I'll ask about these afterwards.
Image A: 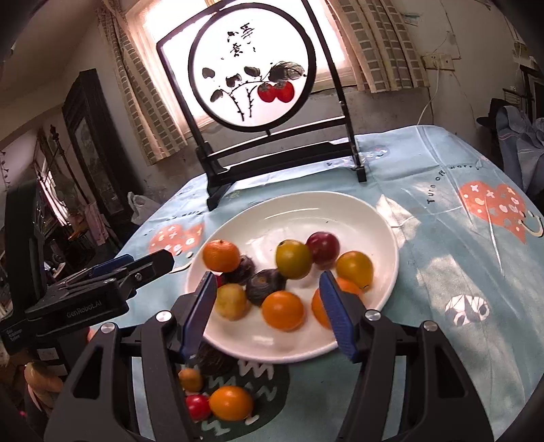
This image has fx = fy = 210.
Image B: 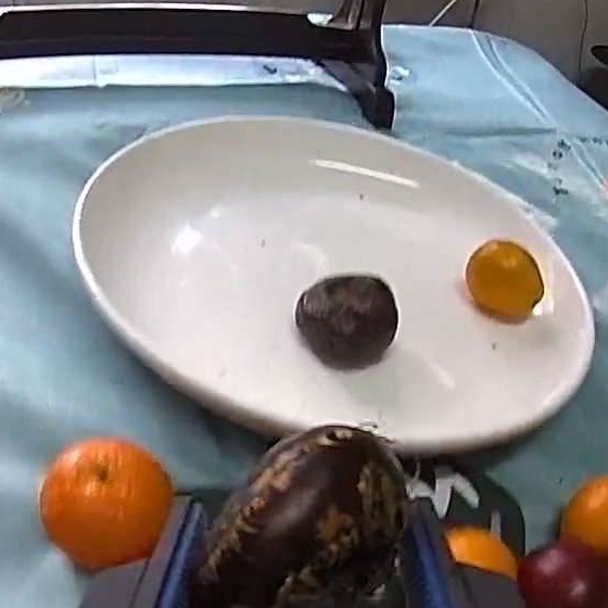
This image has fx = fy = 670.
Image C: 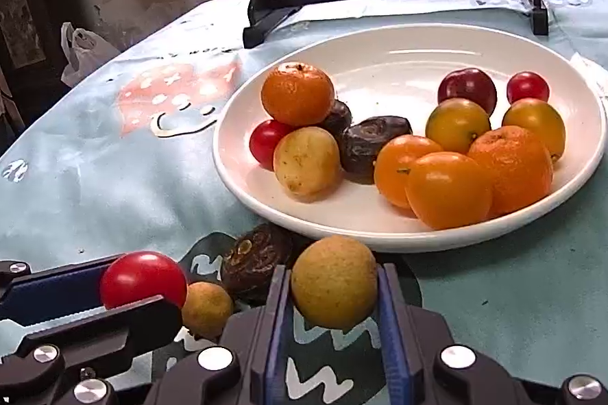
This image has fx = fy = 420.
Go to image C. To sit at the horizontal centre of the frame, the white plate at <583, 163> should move left.
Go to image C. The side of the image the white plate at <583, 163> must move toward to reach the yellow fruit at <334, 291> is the left.
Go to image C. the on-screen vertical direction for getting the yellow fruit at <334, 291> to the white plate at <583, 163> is up
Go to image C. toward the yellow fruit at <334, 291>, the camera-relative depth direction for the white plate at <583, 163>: closer
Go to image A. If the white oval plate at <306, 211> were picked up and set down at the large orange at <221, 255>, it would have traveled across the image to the left.
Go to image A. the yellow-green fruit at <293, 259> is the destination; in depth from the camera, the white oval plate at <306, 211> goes closer
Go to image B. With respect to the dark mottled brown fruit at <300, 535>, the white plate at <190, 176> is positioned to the left in the frame.
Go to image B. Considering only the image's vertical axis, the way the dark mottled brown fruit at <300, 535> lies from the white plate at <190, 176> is down.
